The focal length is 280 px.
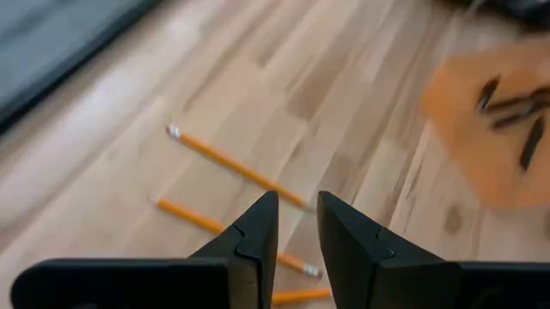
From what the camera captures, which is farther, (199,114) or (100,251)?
(199,114)

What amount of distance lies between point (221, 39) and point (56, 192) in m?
0.27

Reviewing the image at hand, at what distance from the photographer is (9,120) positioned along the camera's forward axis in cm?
29.6

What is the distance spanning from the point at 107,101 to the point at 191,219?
17.5 cm

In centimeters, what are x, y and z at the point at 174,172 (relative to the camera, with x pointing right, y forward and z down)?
(-11.1, 30.1, 1.7)

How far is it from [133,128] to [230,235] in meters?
0.29

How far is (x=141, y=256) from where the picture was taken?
0.27m

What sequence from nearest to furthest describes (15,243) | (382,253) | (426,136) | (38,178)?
1. (382,253)
2. (15,243)
3. (38,178)
4. (426,136)

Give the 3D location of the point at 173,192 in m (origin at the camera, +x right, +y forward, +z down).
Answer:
(-0.110, 0.293, 0.037)

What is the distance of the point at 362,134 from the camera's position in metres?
0.35

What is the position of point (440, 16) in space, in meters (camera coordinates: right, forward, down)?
(0.273, 0.461, -0.236)

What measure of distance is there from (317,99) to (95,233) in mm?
289

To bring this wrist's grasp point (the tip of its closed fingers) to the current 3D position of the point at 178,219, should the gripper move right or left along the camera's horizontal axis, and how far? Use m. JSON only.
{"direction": "left", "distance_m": 0.111}

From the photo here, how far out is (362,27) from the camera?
42.8cm

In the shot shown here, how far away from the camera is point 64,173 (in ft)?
0.94

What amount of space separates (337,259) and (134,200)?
0.26 metres

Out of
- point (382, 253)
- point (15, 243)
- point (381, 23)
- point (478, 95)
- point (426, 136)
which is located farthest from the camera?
point (381, 23)

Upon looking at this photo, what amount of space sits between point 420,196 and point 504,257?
10.7cm

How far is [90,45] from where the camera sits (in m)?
0.34

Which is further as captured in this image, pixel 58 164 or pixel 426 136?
pixel 426 136

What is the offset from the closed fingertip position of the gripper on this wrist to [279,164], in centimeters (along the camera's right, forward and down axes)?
(-0.7, 20.9, -1.1)

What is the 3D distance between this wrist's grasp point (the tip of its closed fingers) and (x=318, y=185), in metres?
0.21

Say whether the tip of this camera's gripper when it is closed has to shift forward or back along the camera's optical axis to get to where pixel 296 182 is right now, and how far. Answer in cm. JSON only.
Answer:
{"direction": "forward", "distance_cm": 20.2}

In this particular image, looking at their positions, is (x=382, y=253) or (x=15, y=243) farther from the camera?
(x=15, y=243)

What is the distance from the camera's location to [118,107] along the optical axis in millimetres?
323

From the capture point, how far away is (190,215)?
11.20 inches

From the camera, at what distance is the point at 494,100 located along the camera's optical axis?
1.303ft
